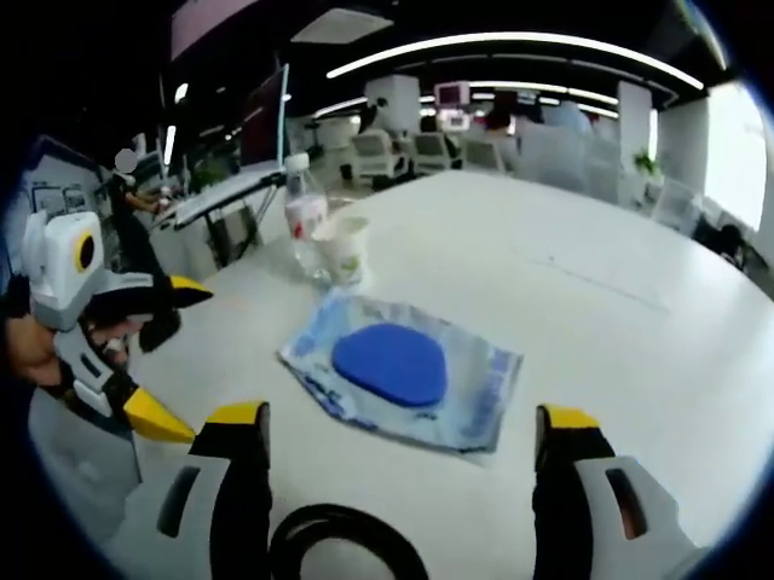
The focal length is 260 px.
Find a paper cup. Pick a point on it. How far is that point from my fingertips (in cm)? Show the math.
Where the fingertips would meet: pixel (420, 399), depth ≈ 12.8 cm
Paper cup: pixel (340, 238), depth ≈ 27.3 cm
Ahead = object depth - fingertip depth = 27.3 - 12.8 = 14.5 cm
Right of the fingertips ≈ -7.5 cm
Down from the fingertips ≈ -11.7 cm
Distance = √(ahead² + right² + down²) = √(14.5² + (-7.5)² + (-11.7)²) = 20.1 cm
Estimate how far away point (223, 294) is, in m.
0.36
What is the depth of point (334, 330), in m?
0.26
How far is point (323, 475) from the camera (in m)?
0.15
